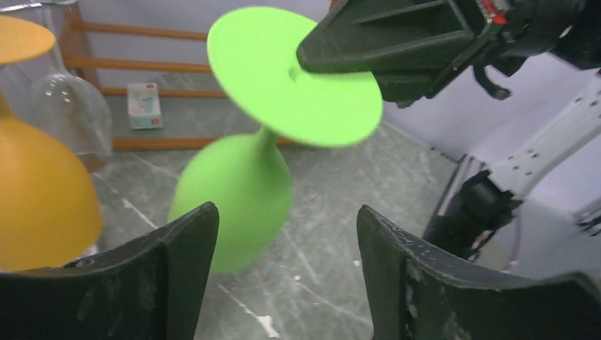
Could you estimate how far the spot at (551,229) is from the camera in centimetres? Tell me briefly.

66.8 cm from the camera.

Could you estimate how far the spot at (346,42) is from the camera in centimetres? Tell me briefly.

13.4 cm from the camera.

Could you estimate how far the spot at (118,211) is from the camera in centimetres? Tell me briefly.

47.9 cm from the camera.

